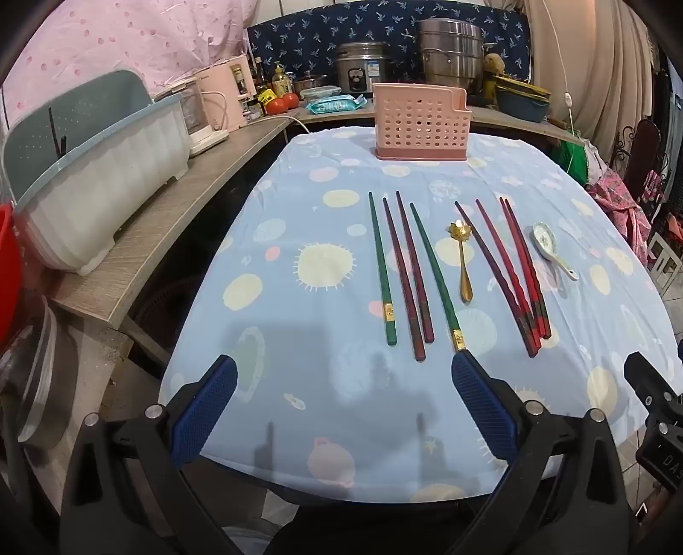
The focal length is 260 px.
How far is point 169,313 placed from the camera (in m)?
0.54

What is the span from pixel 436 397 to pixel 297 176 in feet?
1.31

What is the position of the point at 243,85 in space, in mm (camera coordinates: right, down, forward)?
(-317, -612, 632)

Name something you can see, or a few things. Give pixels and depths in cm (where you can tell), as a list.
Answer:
- gold spoon [463, 261]: 26.5 cm
- white ceramic spoon [551, 248]: 26.0 cm
- blue patterned cloth [325, 384]: 19.3 cm
- white dish bin [98, 188]
- pink perforated utensil holder [421, 127]: 40.4 cm

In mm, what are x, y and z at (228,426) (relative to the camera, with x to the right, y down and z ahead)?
(-92, 121, 173)

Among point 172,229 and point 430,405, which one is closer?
point 430,405

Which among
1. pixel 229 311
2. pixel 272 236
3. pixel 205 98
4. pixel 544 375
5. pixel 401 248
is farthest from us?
pixel 205 98

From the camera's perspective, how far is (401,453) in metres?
0.15

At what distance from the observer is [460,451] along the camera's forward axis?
143 millimetres

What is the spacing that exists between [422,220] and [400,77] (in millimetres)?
1208

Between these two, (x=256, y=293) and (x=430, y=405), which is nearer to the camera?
(x=430, y=405)

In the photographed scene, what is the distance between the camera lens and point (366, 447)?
15.7 cm

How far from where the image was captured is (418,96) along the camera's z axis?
36.0 centimetres

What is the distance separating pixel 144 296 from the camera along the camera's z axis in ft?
1.66

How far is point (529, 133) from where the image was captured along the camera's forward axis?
0.68 m

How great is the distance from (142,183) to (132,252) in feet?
0.49

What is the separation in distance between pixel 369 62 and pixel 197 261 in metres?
0.96

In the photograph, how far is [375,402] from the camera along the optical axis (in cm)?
17.9
